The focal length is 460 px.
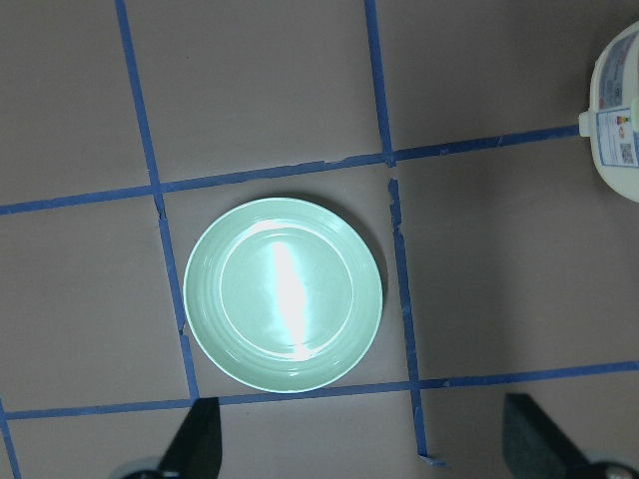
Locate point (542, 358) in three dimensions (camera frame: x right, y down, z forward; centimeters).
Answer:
(22.5, 12.4, 47.5)

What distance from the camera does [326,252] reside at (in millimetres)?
474

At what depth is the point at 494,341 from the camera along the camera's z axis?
0.476 meters

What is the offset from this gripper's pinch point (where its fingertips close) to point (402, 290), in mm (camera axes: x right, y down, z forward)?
(70, -5, 316)

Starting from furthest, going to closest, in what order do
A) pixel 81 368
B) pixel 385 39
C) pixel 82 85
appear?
pixel 81 368, pixel 82 85, pixel 385 39

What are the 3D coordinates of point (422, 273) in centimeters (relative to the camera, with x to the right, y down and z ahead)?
(10.1, 3.6, 47.2)

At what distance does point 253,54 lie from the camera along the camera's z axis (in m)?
0.452

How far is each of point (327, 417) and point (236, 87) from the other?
36.3 cm

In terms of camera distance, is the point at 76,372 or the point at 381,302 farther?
the point at 76,372

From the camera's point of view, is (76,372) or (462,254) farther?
(76,372)

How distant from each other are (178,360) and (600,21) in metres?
0.541

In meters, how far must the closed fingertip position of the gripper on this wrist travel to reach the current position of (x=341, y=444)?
0.390

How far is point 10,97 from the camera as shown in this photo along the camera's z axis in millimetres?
482

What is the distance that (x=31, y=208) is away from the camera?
0.501m

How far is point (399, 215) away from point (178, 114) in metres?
0.247

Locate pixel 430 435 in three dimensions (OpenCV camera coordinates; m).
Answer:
(0.116, 0.213, 0.500)

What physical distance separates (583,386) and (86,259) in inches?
21.43

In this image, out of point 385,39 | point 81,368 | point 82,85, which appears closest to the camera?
point 385,39

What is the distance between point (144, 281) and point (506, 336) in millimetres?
388

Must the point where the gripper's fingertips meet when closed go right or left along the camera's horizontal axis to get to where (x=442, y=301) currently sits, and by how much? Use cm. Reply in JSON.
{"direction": "right", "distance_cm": 11.0}

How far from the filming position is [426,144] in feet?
1.476

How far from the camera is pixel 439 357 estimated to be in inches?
19.08

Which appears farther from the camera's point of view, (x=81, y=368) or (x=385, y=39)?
(x=81, y=368)

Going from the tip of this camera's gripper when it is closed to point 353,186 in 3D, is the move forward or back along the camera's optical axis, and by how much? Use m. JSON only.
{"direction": "forward", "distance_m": 0.303}

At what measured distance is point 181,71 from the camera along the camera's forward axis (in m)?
0.461

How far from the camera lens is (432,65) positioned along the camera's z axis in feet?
1.435

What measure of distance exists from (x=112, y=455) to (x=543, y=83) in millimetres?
616
